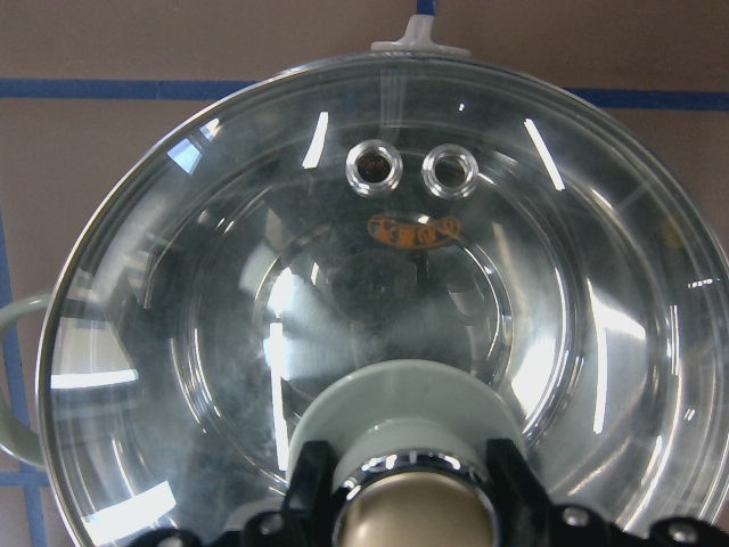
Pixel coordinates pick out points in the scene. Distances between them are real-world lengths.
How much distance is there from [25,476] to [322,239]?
0.896 ft

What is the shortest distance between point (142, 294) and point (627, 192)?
16.4 cm

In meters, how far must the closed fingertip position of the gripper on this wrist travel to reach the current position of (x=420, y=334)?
0.081

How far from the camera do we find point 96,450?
0.181 m

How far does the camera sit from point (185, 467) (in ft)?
0.683

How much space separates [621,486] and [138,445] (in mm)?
182

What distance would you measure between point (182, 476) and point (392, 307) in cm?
10.7

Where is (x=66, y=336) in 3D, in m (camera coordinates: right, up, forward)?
(-0.097, -0.021, 0.167)

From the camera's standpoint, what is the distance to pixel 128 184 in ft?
0.508

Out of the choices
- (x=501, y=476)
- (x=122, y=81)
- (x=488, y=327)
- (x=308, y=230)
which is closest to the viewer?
(x=501, y=476)

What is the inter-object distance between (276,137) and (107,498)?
13.9cm

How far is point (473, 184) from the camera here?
0.655ft

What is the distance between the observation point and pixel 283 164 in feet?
0.579

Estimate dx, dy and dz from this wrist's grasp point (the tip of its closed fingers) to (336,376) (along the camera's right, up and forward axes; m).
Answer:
(-0.027, 0.012, 0.078)

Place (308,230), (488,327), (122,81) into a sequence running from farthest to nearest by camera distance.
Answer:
1. (122,81)
2. (488,327)
3. (308,230)

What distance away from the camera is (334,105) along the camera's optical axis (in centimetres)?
16.1

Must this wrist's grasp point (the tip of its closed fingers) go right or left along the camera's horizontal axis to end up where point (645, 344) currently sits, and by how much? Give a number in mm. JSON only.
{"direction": "right", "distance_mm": 89}

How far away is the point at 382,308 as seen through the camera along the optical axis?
0.224m

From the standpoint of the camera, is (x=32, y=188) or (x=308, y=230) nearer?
(x=308, y=230)

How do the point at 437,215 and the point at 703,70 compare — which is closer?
the point at 437,215

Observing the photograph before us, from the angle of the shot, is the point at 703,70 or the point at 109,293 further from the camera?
the point at 703,70

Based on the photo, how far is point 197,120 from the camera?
153 mm

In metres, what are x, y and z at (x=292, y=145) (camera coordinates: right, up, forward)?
(-0.026, 0.040, 0.170)

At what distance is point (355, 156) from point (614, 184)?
0.084m

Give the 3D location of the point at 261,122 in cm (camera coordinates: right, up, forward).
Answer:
(-3.4, 4.5, 16.0)

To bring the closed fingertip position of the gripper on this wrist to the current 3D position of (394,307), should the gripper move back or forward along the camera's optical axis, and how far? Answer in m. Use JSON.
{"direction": "forward", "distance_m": 0.065}

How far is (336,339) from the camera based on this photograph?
0.232m
